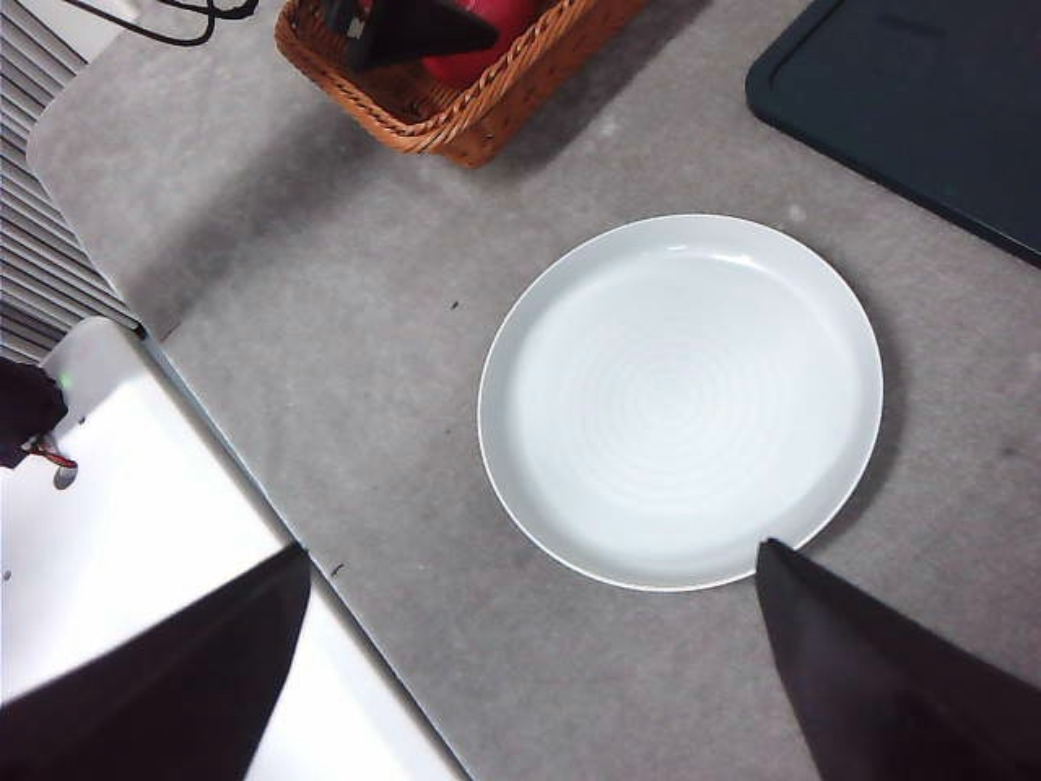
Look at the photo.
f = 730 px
Before I pick it up, is the plate wider than 420 mm? Write 1 for yes and 0 for no. -> 0
Please compute the straight-line distance between the black tray near (x=913, y=90) and the plate near (x=680, y=394). -> I'd say 192 mm.
